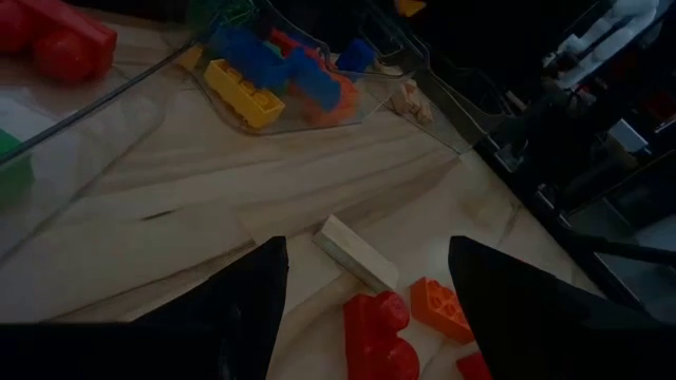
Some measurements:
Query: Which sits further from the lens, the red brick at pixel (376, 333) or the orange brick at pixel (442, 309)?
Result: the orange brick
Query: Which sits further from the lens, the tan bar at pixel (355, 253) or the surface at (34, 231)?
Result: the tan bar at pixel (355, 253)
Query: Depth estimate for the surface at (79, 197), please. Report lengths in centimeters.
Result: 19.3 centimeters
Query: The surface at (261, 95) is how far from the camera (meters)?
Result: 0.304 meters
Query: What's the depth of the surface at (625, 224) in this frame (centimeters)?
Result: 426.0 centimeters
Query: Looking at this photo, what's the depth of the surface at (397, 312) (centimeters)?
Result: 23.3 centimeters
